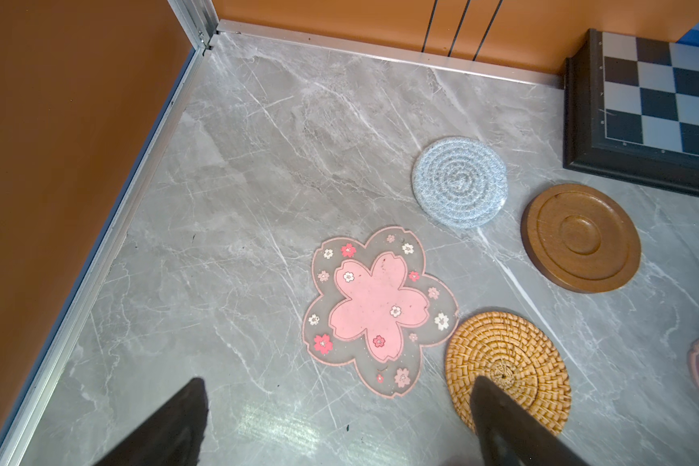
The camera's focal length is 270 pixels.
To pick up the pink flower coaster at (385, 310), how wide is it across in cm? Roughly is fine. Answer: 15 cm
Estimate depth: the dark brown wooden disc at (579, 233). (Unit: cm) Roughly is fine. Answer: 28 cm
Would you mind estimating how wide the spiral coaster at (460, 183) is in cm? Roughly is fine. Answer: 10 cm
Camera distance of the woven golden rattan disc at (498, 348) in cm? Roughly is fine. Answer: 25 cm
